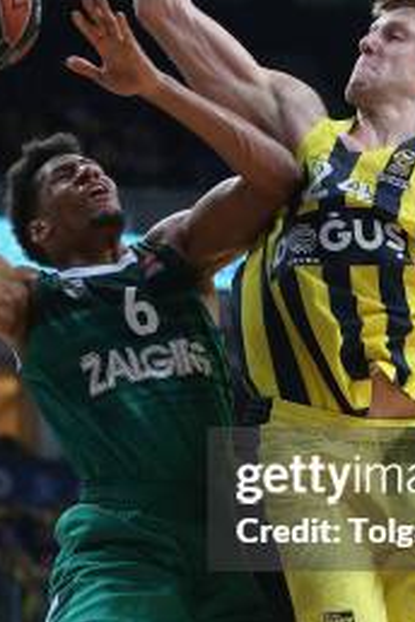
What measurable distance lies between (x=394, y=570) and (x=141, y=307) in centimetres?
94

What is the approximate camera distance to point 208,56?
5540 millimetres

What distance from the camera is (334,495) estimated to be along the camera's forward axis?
5.14 m

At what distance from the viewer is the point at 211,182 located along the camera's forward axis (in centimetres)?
2391

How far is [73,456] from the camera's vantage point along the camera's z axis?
5577mm

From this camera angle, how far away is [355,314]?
5280mm

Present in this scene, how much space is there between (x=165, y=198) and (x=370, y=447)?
16.8 metres

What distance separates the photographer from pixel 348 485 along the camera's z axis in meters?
5.16

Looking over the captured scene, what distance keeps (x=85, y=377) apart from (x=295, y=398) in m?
0.54

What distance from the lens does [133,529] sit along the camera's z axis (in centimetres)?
533

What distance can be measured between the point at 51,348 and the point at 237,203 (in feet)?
1.89

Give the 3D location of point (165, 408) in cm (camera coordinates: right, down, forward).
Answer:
(-10, 23, 547)

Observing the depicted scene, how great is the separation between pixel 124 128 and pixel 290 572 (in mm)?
20118

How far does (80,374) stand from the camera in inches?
217

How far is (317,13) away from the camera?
27.4 m

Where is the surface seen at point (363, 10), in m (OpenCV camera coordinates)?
(1.88, -3.64, 27.36)

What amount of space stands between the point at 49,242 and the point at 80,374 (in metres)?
0.47

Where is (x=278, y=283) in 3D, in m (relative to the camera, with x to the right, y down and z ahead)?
(0.17, -0.07, 5.34)
